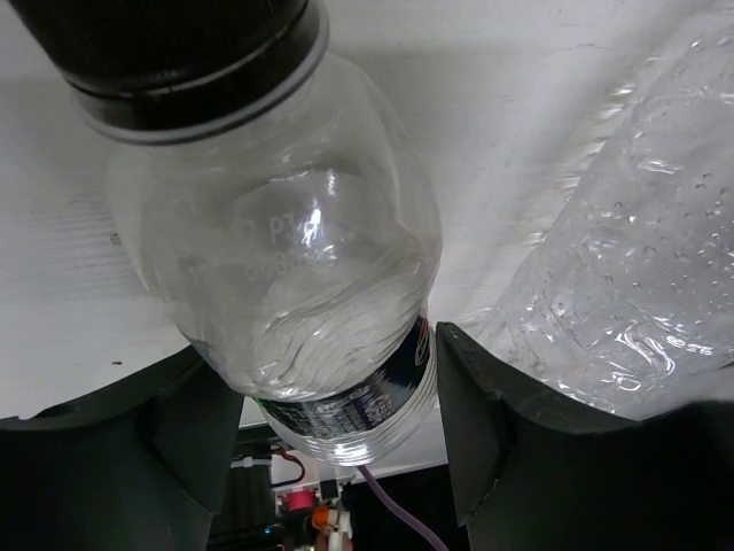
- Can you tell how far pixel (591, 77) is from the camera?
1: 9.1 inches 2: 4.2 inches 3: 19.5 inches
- 2: 4.2 inches
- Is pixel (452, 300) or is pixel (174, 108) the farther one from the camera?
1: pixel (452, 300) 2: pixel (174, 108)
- 1: pixel (452, 300)
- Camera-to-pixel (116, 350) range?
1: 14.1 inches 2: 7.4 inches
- 2: 7.4 inches
